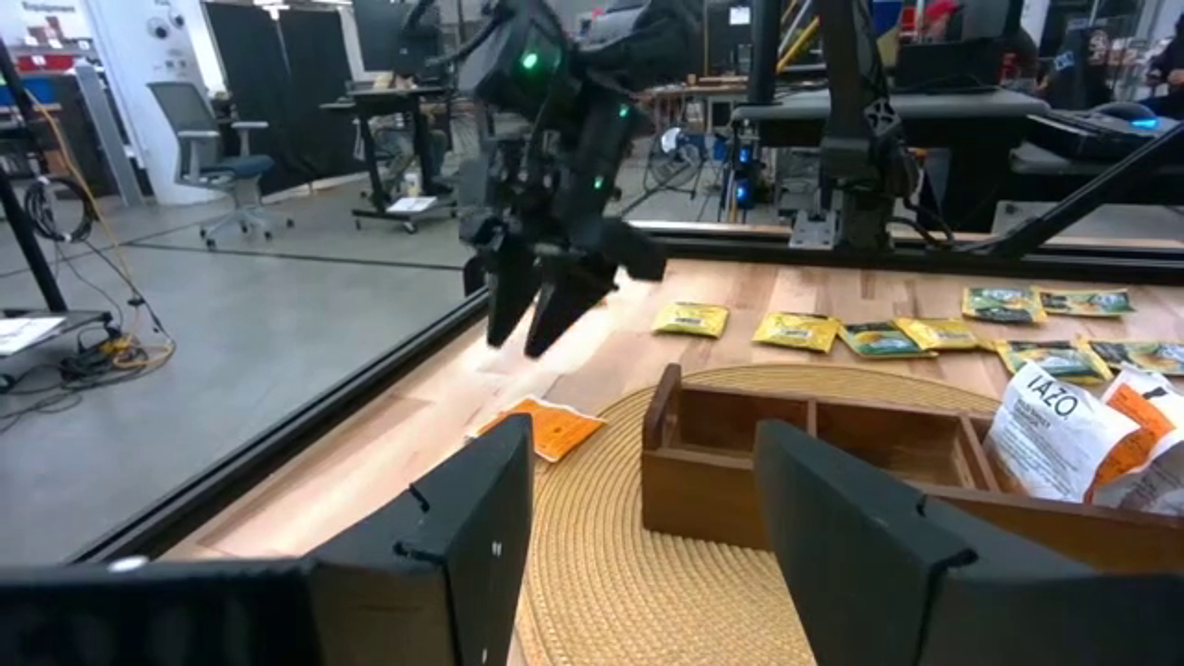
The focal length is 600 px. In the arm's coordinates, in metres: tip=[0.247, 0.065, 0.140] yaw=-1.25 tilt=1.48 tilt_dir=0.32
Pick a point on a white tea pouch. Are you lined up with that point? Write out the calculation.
White tea pouch: at (1055, 435)
Where the gripper would land if it went straight down: below the image
Error right in the image ≈ 0.187 m
Error up in the image ≈ 0.129 m
Image right, in the arm's axes = (cos(yaw), sin(yaw)) = (cos(-1.25), sin(-1.25)) = (0.315, -0.949)
Image up, in the arm's axes = (-sin(yaw), cos(yaw)) = (0.949, 0.315)
Move = error right * image right + error up * image up = 0.187 * (0.315, -0.949) + 0.129 * (0.949, 0.315) = (0.181, -0.137) m
New position = tip + move = (0.247, 0.065) + (0.181, -0.137) = (0.428, -0.072) m
Distance to move = sqrt(0.181^2 + (-0.137)^2) = 0.227 m
Lined up (within 0.02 m)? 0.227 >= 0.02, so no
